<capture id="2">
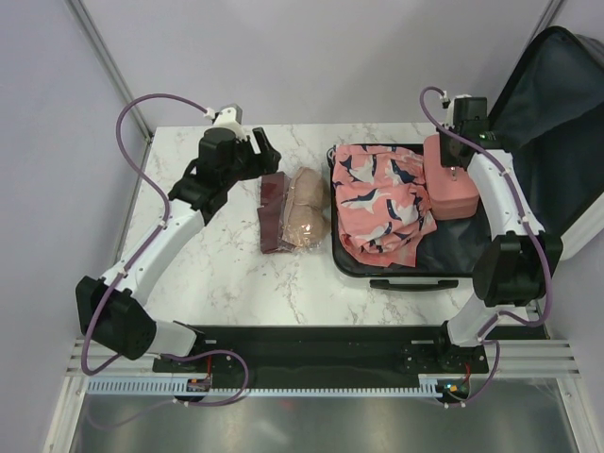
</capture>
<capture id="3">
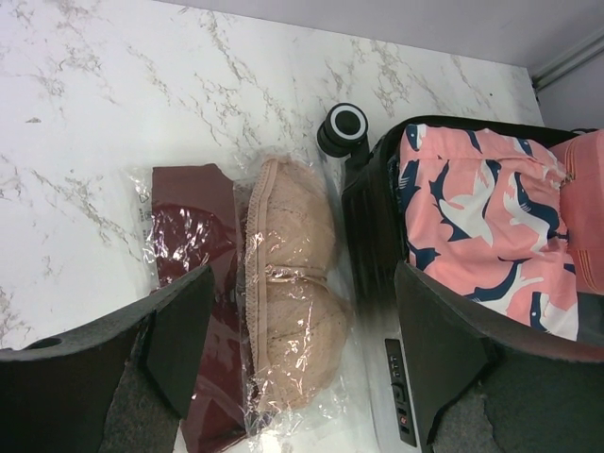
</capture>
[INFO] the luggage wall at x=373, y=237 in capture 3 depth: 39.4 centimeters
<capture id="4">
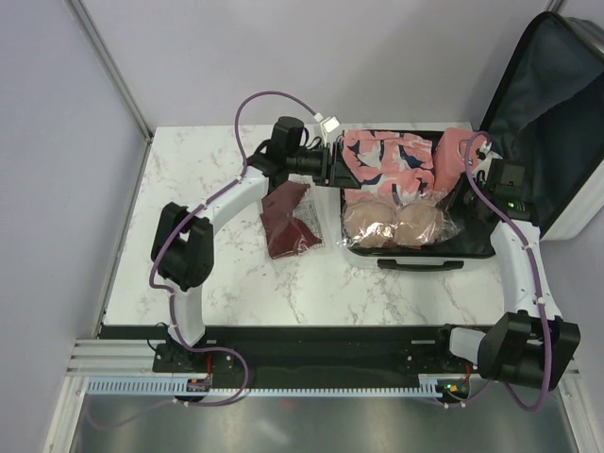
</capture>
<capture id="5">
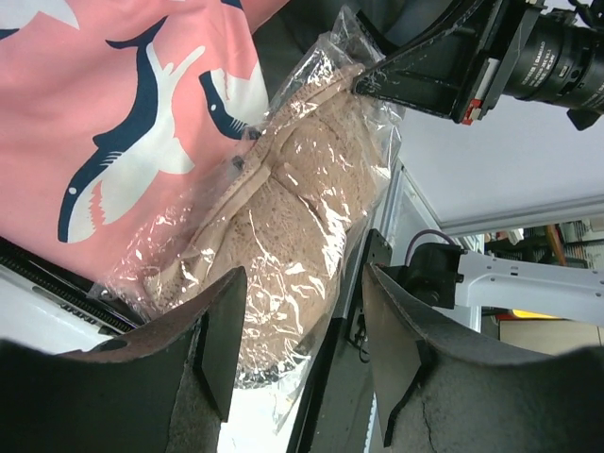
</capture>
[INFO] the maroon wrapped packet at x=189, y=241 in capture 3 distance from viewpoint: 36.5 centimeters
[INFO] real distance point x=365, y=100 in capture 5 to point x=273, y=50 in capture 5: 20.6 centimeters
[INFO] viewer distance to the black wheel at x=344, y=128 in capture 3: 45.5 centimeters
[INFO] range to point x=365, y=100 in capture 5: 30.9 centimeters
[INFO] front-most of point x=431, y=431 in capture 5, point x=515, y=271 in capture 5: point x=431, y=431 in capture 5
